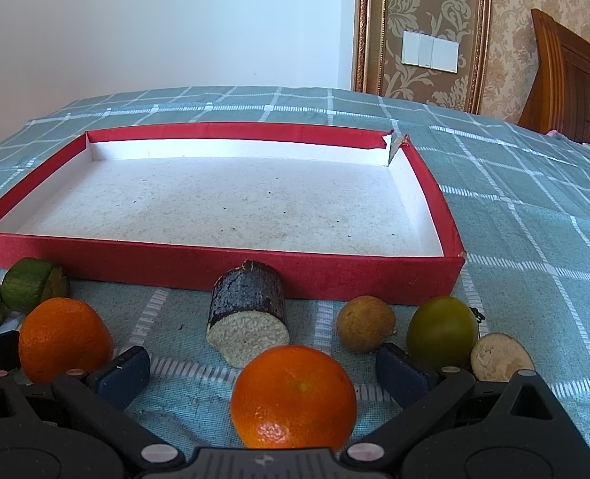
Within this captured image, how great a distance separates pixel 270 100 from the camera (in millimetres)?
529

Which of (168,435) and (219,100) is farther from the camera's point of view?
(219,100)

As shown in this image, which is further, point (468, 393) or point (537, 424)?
point (468, 393)

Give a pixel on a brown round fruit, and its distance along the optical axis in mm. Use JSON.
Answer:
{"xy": [365, 324], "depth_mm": 147}

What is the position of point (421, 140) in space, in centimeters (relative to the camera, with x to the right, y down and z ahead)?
(16.1, -12.7, 41.6)

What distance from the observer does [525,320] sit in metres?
0.18

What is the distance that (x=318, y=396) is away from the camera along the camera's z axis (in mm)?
103

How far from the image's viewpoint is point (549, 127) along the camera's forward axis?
2.741 feet

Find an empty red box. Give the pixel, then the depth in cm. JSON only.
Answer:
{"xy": [214, 265], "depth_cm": 16.8}

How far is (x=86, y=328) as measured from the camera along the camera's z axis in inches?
4.71

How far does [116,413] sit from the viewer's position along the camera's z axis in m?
0.06

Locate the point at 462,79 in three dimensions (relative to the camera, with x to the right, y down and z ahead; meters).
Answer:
(0.474, -0.453, 0.831)

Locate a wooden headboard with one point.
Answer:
(586, 88)

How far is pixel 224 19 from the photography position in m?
0.73

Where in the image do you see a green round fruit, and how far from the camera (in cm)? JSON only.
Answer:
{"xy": [441, 330], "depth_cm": 13.8}

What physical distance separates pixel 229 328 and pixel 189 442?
0.164 feet

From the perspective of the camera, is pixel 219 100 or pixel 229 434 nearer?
pixel 229 434

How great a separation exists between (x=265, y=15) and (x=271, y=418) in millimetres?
892

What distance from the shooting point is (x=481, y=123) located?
0.54 metres

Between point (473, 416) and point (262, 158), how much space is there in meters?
0.28

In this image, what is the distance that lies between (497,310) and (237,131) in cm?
26.2
